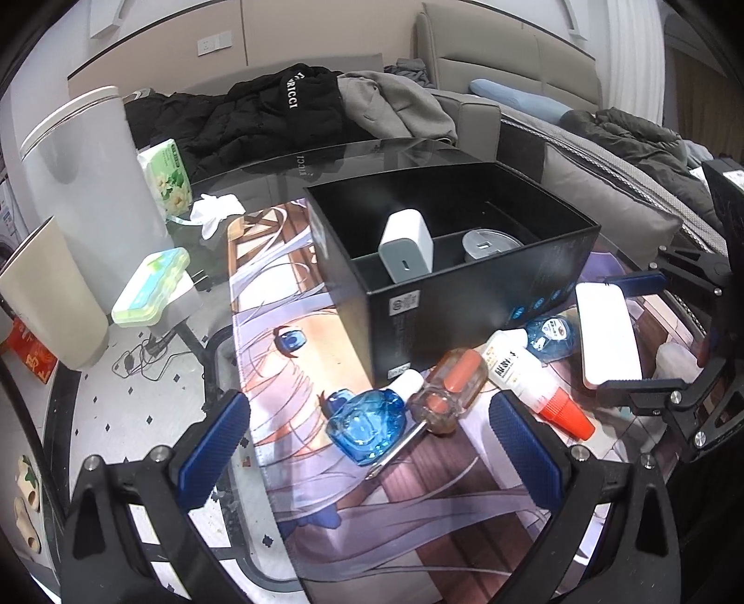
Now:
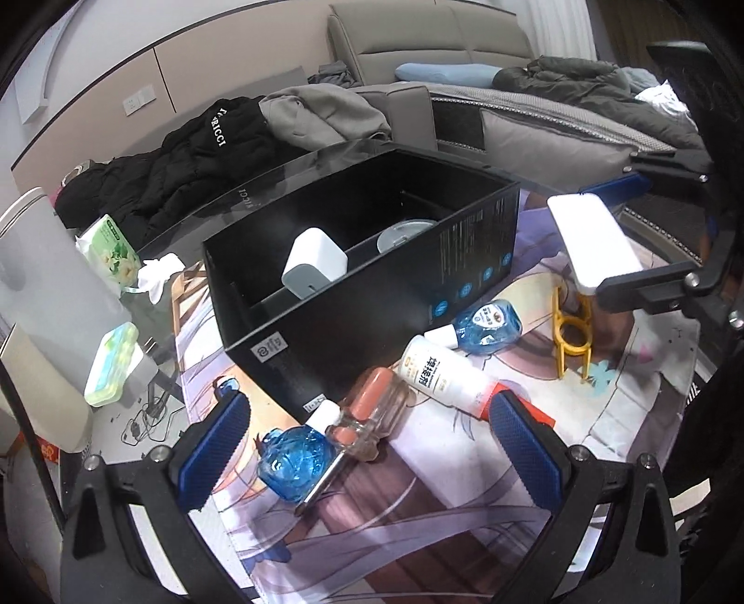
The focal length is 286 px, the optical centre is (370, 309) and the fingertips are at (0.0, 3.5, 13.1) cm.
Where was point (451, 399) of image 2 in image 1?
[520, 392]
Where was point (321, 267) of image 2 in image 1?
[420, 247]
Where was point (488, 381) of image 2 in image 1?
[553, 381]
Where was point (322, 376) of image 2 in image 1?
[415, 346]
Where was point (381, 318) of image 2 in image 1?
[471, 308]
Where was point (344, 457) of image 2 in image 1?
[424, 426]
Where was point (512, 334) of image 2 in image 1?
[568, 349]
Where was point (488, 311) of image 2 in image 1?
[554, 324]
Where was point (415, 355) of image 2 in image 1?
[497, 347]
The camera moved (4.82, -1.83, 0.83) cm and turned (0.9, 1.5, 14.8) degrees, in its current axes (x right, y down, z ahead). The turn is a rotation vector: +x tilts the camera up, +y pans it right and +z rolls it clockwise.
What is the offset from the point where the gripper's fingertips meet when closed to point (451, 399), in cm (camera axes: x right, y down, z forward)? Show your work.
Same point in image 1: (520, 392)
Lens distortion: too large to triangulate
Estimated depth: about 13.0 cm
Right of the camera: about 4.0 cm
Down from the camera: about 4.4 cm
Offset = (right, down, depth) - fingertips = (4.0, 4.4, 13.0) - (0.0, 3.5, 13.1) = (4.0, 0.9, -0.1) cm
If I closed now, would that point be between the fingertips? maybe
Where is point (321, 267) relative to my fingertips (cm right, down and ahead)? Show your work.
Same point in image 1: (420, 247)
Lens distortion: small
With the camera's turn undone = (420, 247) rotated by (-0.9, -1.5, -14.8) degrees = (395, 242)
Parallax in x = 395 - 321 = 74 px
Pixels from centre = 395 - 370 = 25 px
Depth = (focal length * move right - pixels from centre * move ahead) / parallax = (286 * 4.82 - 25 * 0.83) / 74 = (1378.52 - 20.75) / 74 = 1357.77 / 74 = 18.3 cm
Right of the camera = (x - centre x) * depth / focal length = (321 - 370) * 18.3 / 286 = -3.1 cm
Down from the camera = (y - centre y) * depth / focal length = (267 - 309) * 18.3 / 286 = -2.7 cm
Offset = (right, down, depth) - fingertips = (-3.1, -2.7, 18.3) - (0.0, 3.5, 13.1) = (-3.1, -6.2, 5.2) cm
If I closed now, would that point be between the fingertips? no
